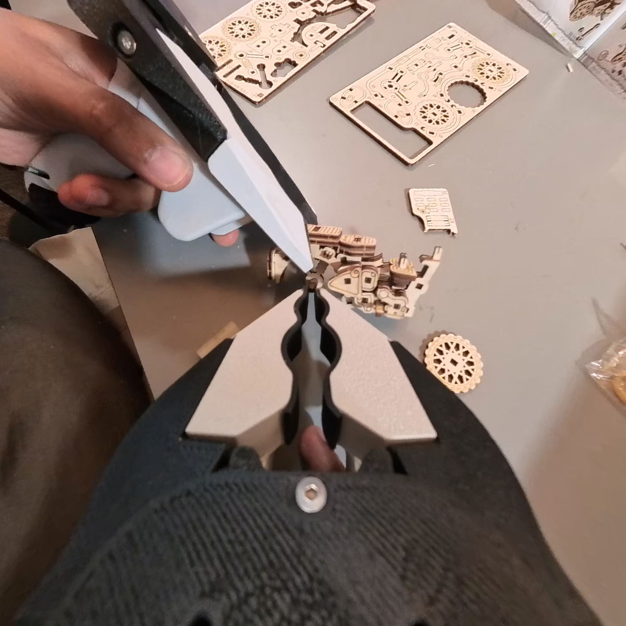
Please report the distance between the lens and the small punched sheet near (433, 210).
18cm.

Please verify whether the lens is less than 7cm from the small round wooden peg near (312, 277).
No.

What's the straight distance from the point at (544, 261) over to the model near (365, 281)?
14cm.

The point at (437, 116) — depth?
21cm.

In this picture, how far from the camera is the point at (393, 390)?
8cm.

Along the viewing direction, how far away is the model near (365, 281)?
14cm.

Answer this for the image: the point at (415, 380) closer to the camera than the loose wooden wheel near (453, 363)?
Yes.

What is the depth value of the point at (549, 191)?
20cm.

